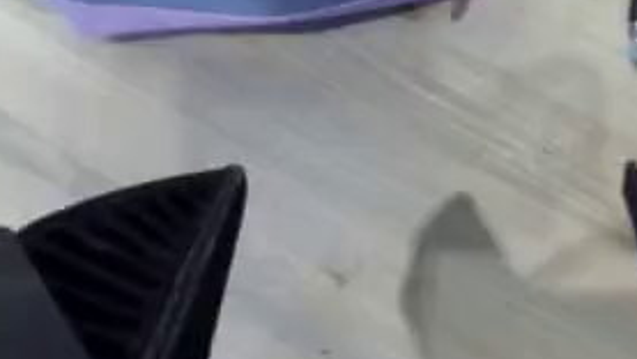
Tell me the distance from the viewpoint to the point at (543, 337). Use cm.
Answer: 36.1
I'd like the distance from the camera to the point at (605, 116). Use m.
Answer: 0.354
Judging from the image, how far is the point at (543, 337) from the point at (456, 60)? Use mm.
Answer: 128
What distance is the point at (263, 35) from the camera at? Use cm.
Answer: 41.2
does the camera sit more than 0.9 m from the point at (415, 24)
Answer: no
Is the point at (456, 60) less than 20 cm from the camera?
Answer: no
